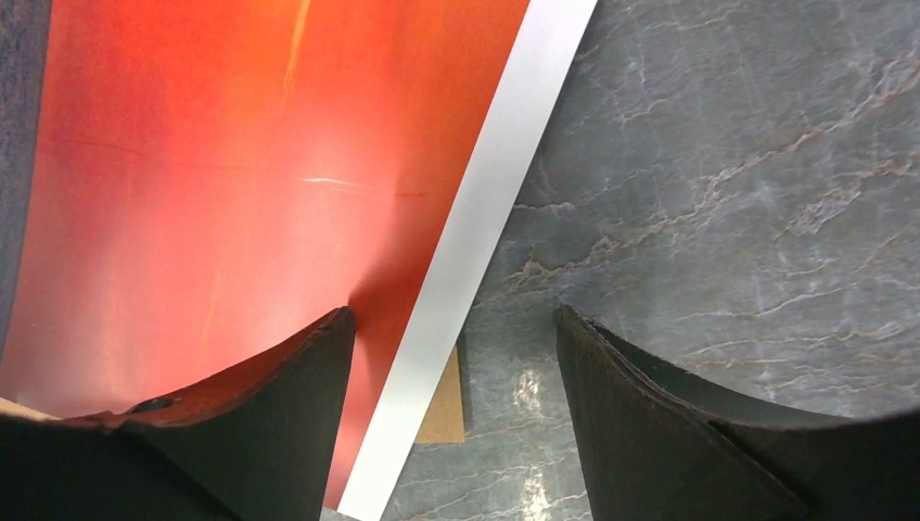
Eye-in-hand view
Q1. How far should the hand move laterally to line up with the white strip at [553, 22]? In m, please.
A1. 0.028 m right

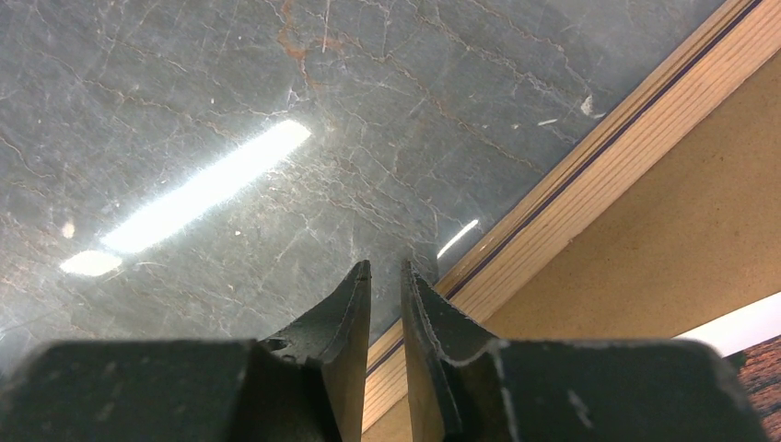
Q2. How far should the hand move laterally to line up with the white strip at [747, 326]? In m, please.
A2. 0.146 m right

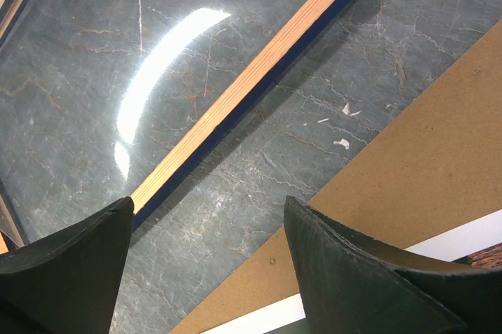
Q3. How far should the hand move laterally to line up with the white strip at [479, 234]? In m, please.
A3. 0.159 m right

